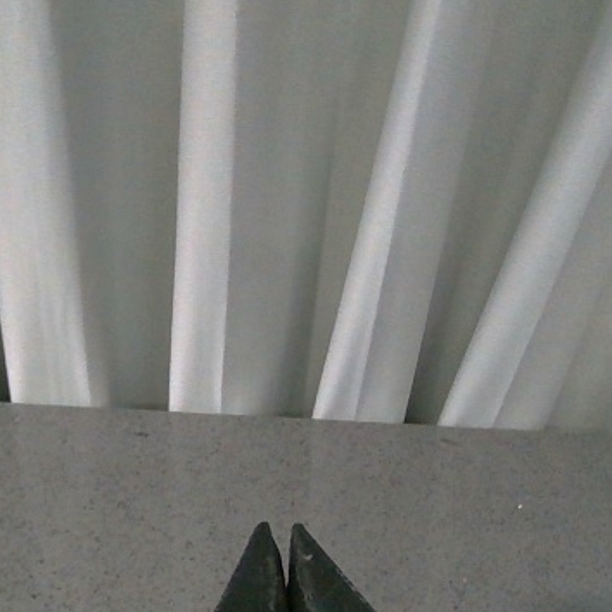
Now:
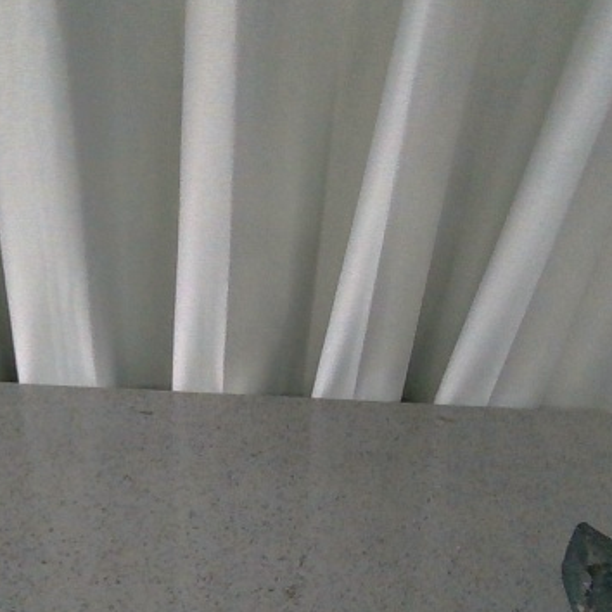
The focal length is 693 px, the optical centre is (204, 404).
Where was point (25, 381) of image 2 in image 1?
[17, 400]
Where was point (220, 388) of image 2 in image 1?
[218, 408]
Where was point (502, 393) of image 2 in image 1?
[507, 415]
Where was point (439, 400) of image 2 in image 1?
[444, 422]
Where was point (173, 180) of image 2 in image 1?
[170, 196]
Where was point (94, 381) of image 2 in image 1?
[88, 400]
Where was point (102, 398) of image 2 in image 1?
[97, 419]
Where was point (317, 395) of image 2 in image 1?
[317, 416]
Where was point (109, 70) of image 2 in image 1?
[105, 82]
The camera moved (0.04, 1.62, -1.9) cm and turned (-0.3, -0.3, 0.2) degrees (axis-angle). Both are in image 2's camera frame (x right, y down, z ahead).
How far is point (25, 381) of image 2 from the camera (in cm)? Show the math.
In image 1: (17, 400)
Lens distortion: small
With the camera's turn undone = (17, 400) rotated by (0.3, 0.3, -0.2) degrees = (21, 397)
Shift in y = 397 - 381 = 16 px
Pixels from centre = 397 - 404 = -7 px
Depth = (focal length · move down - pixels from centre · move ahead) / shift = (693 · 1.62 - (-7) · (-1.9)) / 16 = (1122.66 - 13.3) / 16 = 1109.36 / 16 = 69.3 cm
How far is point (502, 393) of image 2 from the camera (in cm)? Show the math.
In image 1: (507, 415)
Lens distortion: small
With the camera's turn undone = (507, 415) rotated by (0.3, 0.3, -0.2) degrees = (511, 410)
Shift in y = 410 - 393 = 17 px
Pixels from centre = 410 - 404 = 6 px
Depth = (focal length · move down - pixels from centre · move ahead) / shift = (693 · 1.62 - 6 · (-1.9)) / 17 = (1122.66 - (-11.4)) / 17 = 1134.06 / 17 = 66.7 cm
